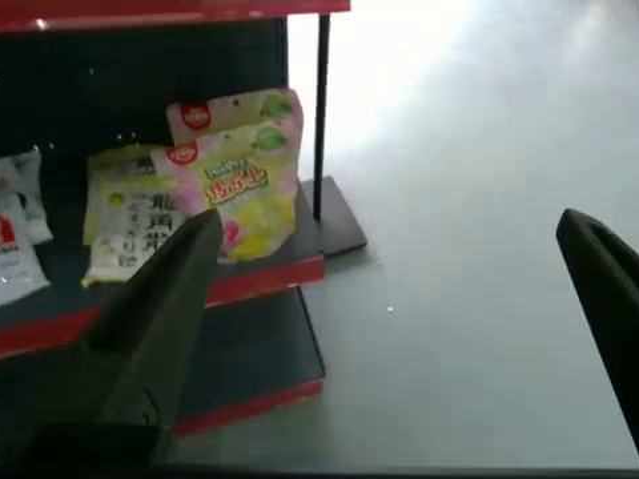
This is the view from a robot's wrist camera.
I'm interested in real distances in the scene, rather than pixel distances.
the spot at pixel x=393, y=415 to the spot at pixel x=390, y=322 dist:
9.7 inches
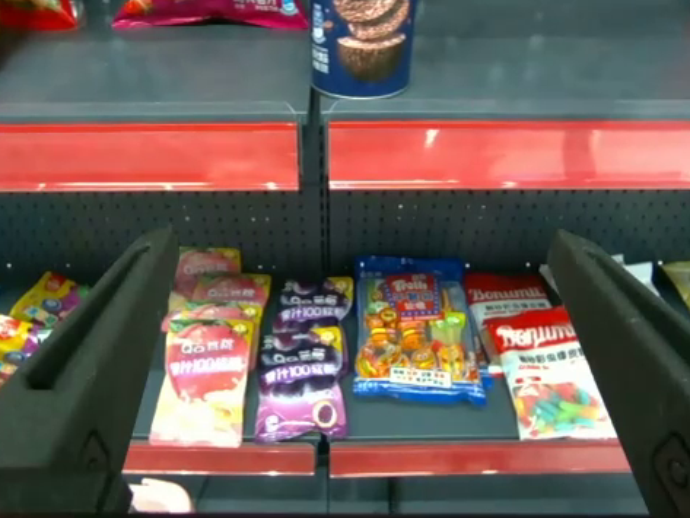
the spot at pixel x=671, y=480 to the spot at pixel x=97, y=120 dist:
12.0 inches
